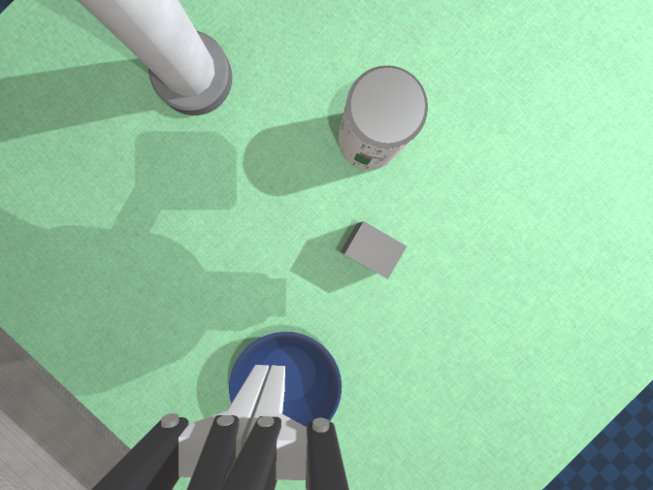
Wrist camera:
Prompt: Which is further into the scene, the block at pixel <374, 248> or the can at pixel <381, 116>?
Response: That would be the block.

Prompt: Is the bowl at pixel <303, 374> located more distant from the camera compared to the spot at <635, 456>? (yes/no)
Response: no

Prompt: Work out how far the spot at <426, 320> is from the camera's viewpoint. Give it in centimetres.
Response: The depth is 43.2 cm.

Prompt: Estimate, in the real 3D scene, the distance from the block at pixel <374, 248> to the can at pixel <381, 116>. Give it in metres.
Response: Approximately 0.129 m.

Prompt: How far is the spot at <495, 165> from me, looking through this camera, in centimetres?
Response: The camera is 43.0 cm from the spot at <495, 165>.

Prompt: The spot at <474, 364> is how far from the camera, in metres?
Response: Roughly 0.435 m from the viewpoint.

